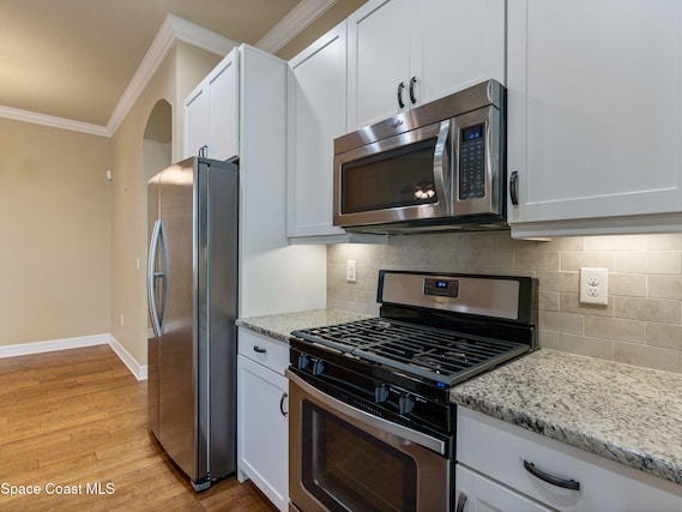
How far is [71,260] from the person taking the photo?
456 cm

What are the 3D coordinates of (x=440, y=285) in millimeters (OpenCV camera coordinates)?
(432, 130, 1564)

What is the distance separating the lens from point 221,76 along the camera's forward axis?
2.07 m

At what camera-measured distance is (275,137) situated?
199 cm

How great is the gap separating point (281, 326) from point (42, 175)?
4.51m

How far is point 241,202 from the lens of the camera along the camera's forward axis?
190 centimetres

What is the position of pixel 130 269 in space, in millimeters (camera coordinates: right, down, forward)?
(-2296, 143, 3857)

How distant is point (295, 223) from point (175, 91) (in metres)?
1.61

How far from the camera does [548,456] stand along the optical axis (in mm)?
777

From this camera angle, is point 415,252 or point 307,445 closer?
point 307,445

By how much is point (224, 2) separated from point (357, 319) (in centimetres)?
226

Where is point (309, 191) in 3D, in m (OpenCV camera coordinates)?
(-0.16, -0.34, 1.86)

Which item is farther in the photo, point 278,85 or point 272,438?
point 278,85

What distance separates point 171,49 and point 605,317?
10.5 ft

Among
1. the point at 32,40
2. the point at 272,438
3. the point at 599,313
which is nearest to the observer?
the point at 599,313

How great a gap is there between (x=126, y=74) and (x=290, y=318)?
9.92 feet

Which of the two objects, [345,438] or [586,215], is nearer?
[586,215]

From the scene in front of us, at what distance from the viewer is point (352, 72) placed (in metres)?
1.61

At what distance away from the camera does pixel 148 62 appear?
306 cm

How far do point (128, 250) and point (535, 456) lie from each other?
4201 mm

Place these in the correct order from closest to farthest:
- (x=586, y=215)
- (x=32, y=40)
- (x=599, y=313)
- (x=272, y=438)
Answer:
(x=586, y=215) → (x=599, y=313) → (x=272, y=438) → (x=32, y=40)

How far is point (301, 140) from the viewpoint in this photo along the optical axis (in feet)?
6.26

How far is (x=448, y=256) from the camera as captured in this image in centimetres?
160
